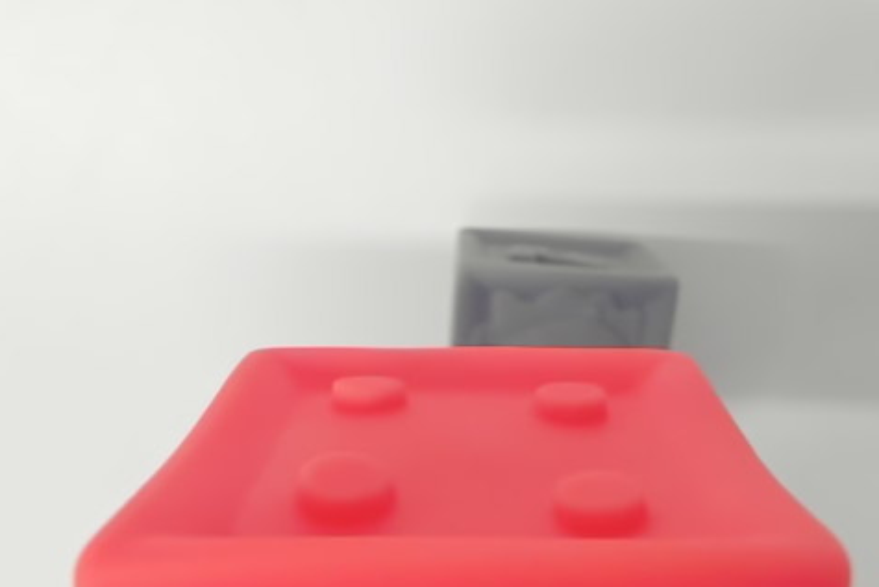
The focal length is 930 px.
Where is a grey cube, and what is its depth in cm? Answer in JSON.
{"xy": [532, 287], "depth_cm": 22.9}
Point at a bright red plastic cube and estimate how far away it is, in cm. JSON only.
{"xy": [437, 582], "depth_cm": 6.8}
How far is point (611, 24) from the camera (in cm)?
26.0
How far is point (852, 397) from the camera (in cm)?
29.2
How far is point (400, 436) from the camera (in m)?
0.088
